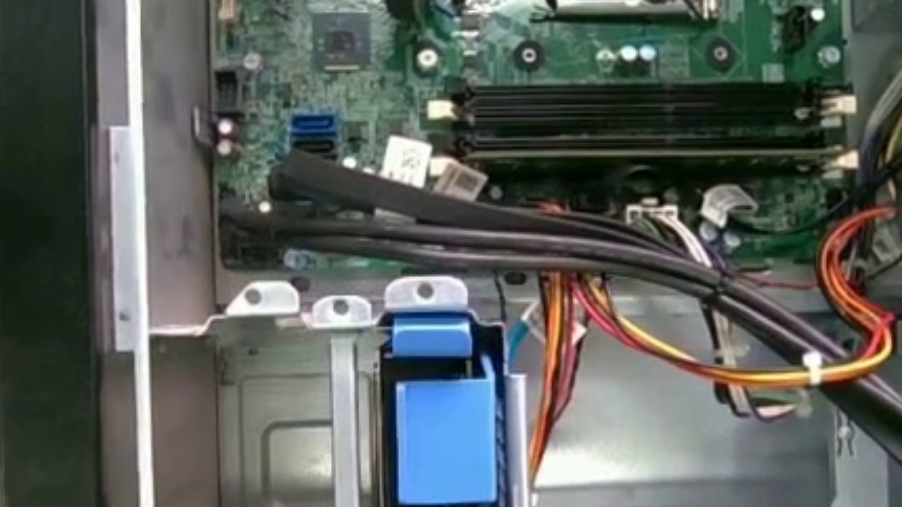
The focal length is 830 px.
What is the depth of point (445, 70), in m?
0.32
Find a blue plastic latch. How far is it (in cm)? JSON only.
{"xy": [424, 336], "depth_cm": 17.2}
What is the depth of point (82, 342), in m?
0.15
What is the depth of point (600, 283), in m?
0.26
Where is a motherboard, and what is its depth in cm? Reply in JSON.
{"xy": [504, 1], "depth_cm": 31.8}
